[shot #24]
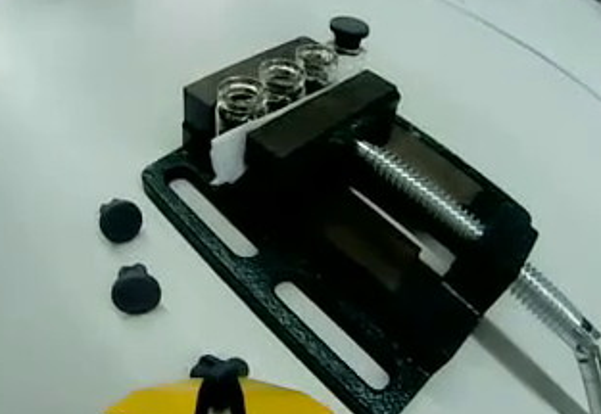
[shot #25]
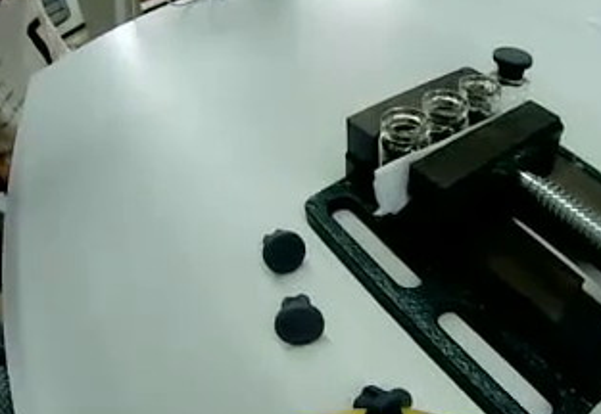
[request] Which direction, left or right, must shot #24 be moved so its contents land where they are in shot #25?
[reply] right
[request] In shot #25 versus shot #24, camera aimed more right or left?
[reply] left
